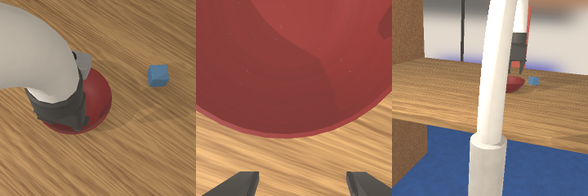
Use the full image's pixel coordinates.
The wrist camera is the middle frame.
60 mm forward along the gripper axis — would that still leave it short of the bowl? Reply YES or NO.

YES

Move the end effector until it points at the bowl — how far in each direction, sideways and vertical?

left 15 mm; up 42 mm

